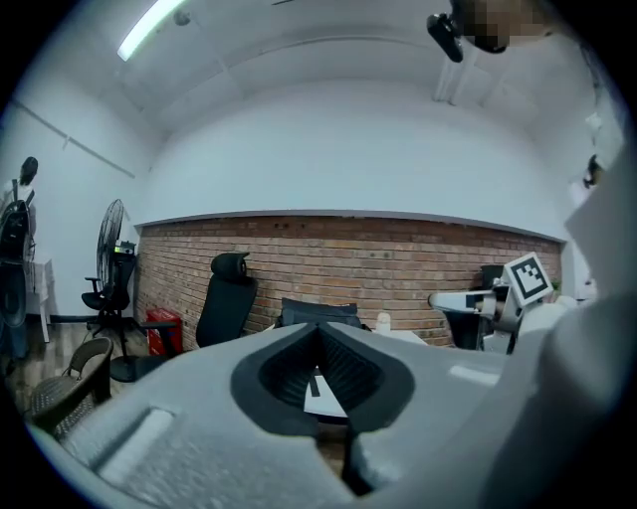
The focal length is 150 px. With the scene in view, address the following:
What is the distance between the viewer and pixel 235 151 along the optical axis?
1036 millimetres

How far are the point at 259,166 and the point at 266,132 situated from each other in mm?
383

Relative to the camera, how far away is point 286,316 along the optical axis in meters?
0.518

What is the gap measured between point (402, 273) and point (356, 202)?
50.2 cm

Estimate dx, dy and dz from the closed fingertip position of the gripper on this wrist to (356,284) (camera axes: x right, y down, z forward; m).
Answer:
(0.218, 0.133, 0.749)

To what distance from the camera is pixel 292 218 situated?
99.4 cm

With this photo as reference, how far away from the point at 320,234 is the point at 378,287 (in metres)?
0.482

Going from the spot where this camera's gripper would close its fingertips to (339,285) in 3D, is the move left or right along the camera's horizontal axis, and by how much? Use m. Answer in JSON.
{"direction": "right", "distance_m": 0.119}

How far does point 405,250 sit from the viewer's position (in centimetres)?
84.7

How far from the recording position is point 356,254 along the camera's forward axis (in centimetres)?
88.9

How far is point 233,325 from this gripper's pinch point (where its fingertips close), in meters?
0.783

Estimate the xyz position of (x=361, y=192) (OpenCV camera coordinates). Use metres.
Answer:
(0.245, -0.347, 0.800)

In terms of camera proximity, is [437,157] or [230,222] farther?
[230,222]

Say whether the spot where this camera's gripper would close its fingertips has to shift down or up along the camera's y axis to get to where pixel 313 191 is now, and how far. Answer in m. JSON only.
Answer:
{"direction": "up", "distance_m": 0.421}

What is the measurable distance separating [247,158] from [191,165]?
0.781 meters

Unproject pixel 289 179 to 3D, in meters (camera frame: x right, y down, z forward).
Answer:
(-0.187, -0.472, 0.890)

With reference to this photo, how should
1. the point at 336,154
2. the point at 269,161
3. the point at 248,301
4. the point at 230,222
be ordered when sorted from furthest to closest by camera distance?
the point at 230,222 > the point at 269,161 > the point at 336,154 > the point at 248,301

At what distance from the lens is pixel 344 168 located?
0.839m

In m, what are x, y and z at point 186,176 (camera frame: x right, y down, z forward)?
(-1.321, -0.773, 1.118)

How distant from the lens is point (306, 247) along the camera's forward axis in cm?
94.5

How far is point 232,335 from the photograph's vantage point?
25.41 inches

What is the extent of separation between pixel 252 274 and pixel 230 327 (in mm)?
383

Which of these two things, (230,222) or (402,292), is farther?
(230,222)

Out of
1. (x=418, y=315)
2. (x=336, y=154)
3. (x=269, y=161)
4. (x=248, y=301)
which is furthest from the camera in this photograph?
(x=269, y=161)

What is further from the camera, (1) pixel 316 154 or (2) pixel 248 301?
(1) pixel 316 154

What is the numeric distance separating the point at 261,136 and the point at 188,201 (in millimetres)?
841

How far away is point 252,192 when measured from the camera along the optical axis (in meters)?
0.922
